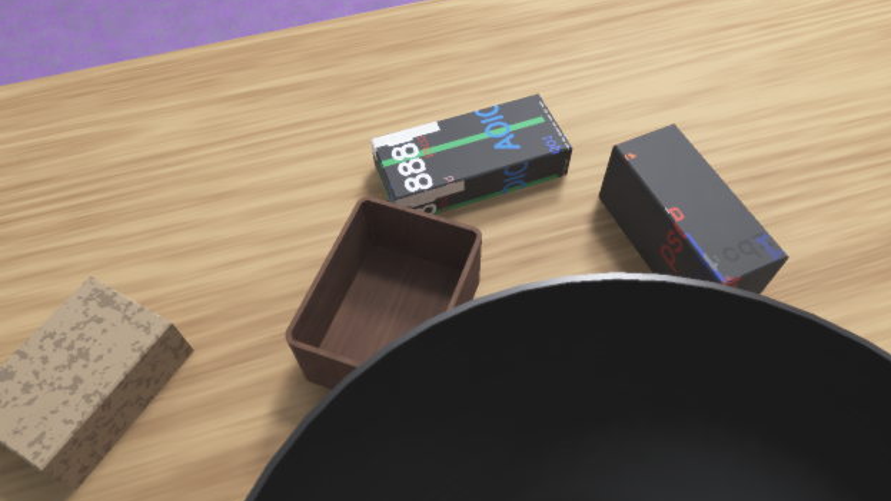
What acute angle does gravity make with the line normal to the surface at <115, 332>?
0 deg
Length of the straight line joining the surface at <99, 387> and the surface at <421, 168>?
15.9 cm
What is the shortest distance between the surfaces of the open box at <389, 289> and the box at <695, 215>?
7.3 cm
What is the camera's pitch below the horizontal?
56 deg
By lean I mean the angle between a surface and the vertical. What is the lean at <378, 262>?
90 deg
